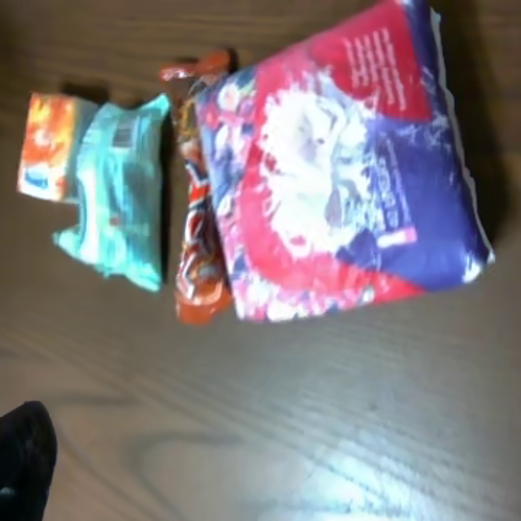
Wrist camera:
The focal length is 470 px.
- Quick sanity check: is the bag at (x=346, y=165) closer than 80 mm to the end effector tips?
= No
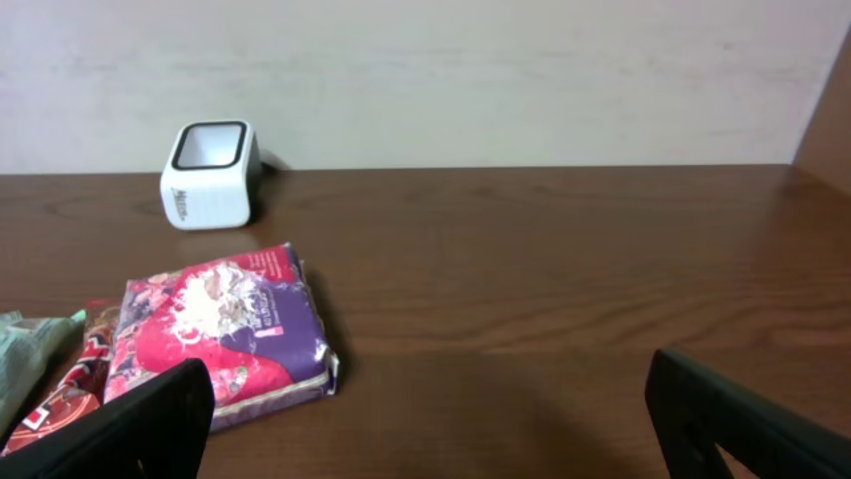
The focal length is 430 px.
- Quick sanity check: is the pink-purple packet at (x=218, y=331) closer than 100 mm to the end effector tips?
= No
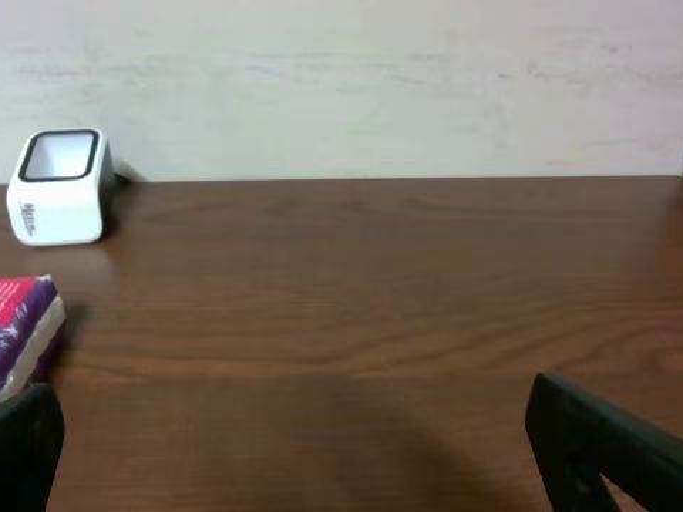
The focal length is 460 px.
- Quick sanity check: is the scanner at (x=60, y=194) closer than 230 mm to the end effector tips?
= No
